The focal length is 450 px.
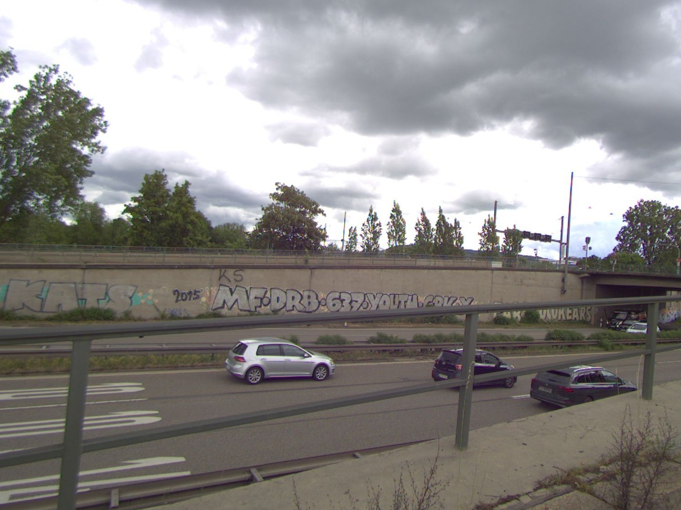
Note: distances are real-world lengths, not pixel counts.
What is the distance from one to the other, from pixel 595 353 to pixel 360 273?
19102 mm

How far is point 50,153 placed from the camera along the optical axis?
38.5m

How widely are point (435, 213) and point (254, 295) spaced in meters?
40.5

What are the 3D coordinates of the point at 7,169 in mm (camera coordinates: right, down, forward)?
(-27457, -6800, 37881)

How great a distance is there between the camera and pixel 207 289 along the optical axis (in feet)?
108

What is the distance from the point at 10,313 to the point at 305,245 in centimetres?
2721

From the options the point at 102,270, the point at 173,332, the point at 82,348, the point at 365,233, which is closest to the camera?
the point at 82,348

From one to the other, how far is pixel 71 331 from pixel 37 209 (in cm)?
1816

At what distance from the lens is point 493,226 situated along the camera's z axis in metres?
64.4

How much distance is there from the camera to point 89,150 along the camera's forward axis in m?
42.9

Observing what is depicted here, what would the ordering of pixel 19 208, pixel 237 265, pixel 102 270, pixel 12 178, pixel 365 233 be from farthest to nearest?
1. pixel 365 233
2. pixel 19 208
3. pixel 12 178
4. pixel 237 265
5. pixel 102 270

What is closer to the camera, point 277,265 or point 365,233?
point 277,265

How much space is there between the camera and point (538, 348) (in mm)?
28188

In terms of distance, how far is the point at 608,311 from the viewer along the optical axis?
60.3 meters

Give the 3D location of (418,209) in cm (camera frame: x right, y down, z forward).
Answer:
(1040, -583, 5891)

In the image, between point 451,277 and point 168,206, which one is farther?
point 451,277

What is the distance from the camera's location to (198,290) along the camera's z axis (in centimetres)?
3267

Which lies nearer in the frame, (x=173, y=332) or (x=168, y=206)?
(x=173, y=332)

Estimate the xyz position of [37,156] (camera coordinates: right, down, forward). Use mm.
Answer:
(-25417, -7934, 38518)

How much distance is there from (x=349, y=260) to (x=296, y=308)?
11616 mm

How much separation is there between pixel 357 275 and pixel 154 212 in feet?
61.1

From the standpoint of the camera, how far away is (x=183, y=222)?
41.2 meters

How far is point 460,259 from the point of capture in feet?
180
